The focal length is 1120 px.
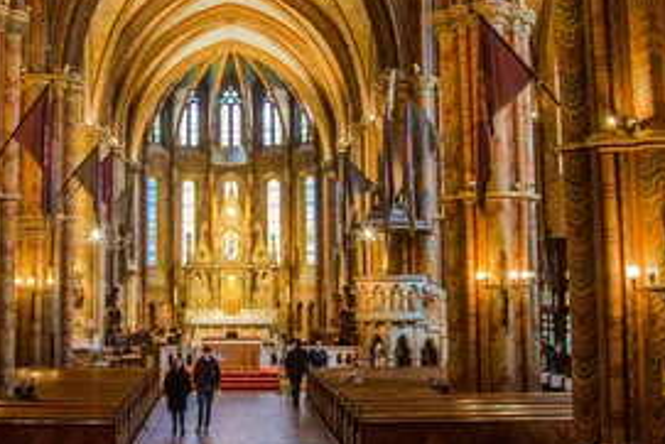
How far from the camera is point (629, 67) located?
12.3 metres

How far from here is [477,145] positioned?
1714cm

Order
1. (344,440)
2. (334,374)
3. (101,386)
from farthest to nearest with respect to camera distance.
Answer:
(334,374) → (101,386) → (344,440)

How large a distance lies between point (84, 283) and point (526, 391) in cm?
2045

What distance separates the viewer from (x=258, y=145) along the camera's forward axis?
5459cm

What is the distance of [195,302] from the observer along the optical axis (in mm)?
51168

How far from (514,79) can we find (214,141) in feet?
135

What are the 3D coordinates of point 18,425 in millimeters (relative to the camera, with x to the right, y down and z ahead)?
(-4104, 2667, 14516)

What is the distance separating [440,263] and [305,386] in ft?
15.2

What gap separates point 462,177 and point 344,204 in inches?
948

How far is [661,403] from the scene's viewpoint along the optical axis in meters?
11.8

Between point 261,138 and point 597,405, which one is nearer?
point 597,405

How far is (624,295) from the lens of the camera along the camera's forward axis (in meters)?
12.0

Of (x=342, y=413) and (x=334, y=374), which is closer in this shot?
(x=342, y=413)

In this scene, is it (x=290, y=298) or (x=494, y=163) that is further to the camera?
(x=290, y=298)

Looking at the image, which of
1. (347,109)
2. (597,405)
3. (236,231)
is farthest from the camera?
(236,231)

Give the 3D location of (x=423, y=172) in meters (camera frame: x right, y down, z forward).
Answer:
(2.15, -1.19, 27.22)

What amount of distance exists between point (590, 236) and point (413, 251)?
1566cm

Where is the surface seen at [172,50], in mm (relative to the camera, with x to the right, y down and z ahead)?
(-6281, -6775, 43549)

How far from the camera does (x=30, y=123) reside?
1782 centimetres

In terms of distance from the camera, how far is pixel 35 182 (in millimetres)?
24858

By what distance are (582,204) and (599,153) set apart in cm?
58

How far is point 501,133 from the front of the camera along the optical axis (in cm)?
2018
